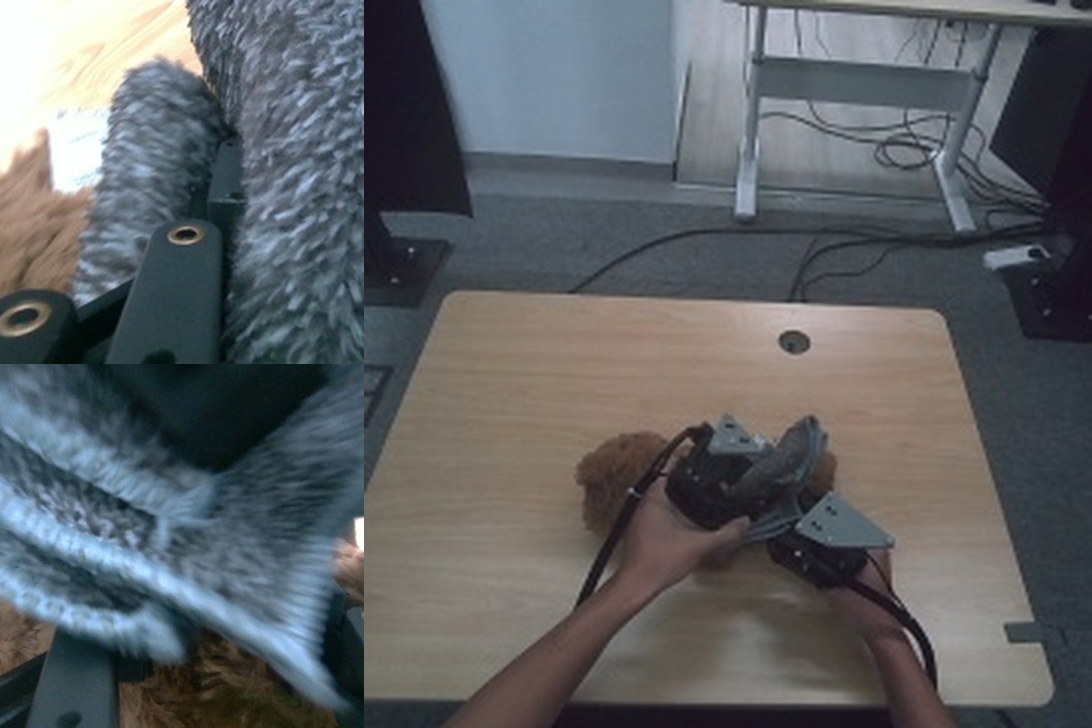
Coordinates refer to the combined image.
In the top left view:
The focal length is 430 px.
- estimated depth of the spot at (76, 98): 30.1 centimeters
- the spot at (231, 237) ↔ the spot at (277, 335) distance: 2.6 centimeters
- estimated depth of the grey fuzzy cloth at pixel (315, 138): 7.2 centimeters
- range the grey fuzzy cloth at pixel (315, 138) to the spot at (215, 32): 4.4 centimeters
